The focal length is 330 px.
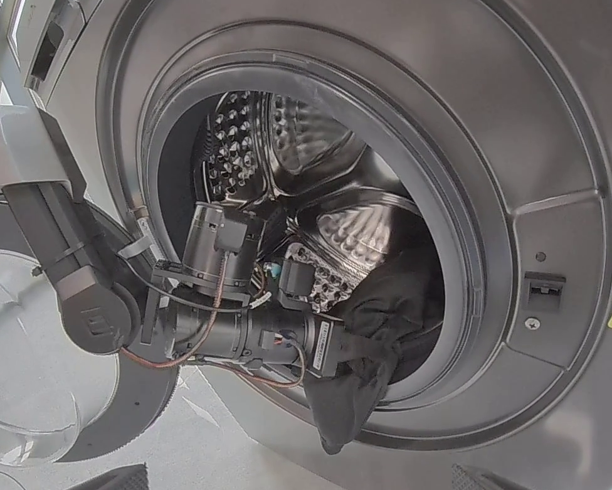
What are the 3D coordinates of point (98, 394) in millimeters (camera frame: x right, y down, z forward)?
(-291, 199, 372)

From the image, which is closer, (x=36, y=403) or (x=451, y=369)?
(x=451, y=369)

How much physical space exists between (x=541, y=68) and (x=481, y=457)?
0.29 m

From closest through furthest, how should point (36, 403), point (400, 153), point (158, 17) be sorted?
point (400, 153), point (158, 17), point (36, 403)

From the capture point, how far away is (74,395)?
1.148ft

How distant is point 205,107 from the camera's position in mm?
258

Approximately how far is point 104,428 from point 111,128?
1.388 feet

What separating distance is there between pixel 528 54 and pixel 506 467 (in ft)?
0.98

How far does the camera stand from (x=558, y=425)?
6.58 inches

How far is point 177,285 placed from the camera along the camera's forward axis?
0.731 feet

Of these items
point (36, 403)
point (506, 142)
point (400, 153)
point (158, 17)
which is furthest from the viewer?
point (36, 403)

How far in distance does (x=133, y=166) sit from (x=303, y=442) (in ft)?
1.45

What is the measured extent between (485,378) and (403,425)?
4.81 inches

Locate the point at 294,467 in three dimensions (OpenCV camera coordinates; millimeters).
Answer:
(-20, 431, 541)

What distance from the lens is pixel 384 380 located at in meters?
0.26

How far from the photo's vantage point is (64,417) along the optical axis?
1.120ft

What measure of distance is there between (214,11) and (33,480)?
1.15 metres

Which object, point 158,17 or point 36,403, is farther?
point 36,403

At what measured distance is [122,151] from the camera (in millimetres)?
303

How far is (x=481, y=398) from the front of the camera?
20.9 cm

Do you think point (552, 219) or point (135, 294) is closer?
point (552, 219)

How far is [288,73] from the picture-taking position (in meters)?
0.17

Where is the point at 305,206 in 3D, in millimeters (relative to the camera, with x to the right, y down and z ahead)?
(-2, -73, 619)
